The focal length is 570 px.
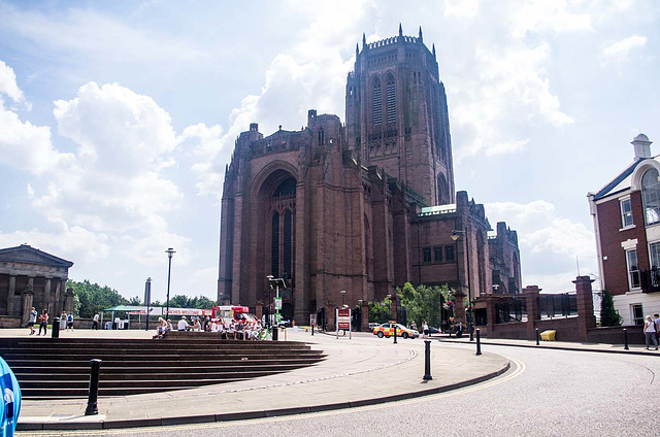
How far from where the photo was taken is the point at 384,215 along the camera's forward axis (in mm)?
72875

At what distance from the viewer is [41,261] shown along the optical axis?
190ft

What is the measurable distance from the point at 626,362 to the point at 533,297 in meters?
16.4

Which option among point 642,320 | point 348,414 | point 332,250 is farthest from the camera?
point 332,250

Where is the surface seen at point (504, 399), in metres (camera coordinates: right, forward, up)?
(3.17, 10.37, -3.28)

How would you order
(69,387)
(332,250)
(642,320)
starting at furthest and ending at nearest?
(332,250), (642,320), (69,387)

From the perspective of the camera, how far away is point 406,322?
59.3 meters

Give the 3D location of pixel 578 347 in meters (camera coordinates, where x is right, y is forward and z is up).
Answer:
(10.45, 24.12, -5.45)

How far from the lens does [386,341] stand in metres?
34.2

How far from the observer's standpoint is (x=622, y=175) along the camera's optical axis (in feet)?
104

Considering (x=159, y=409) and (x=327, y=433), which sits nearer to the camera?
(x=327, y=433)

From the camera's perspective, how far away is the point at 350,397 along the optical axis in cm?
1098

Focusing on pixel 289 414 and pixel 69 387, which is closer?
pixel 289 414

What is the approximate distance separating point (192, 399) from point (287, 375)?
4.37 m

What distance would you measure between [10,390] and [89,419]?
5.34 meters

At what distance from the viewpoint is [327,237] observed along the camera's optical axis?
64500mm

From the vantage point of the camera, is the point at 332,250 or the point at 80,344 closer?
the point at 80,344

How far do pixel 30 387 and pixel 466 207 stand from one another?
69.8m

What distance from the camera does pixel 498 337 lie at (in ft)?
123

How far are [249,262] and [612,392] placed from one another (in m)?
60.1

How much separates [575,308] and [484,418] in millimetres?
25842

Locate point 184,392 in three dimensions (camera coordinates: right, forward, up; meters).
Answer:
(-3.31, 12.99, -3.94)

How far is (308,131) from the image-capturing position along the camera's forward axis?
2680 inches
